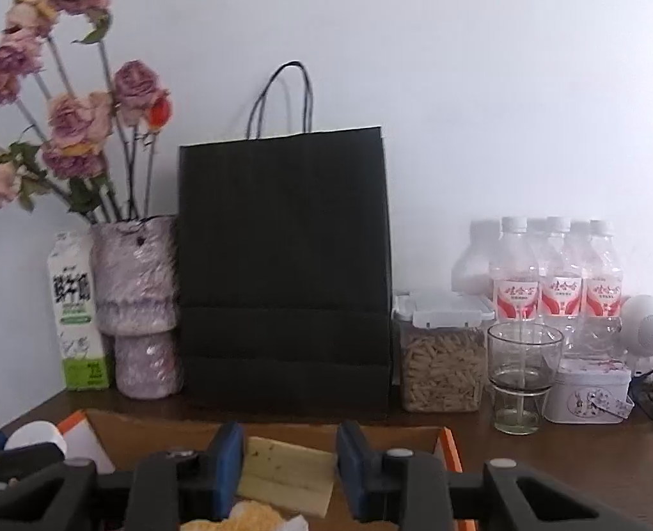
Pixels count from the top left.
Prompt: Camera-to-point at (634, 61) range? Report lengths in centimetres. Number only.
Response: 53.3

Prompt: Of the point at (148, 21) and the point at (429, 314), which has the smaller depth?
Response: point at (429, 314)

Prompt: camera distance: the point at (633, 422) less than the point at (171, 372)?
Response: Yep.

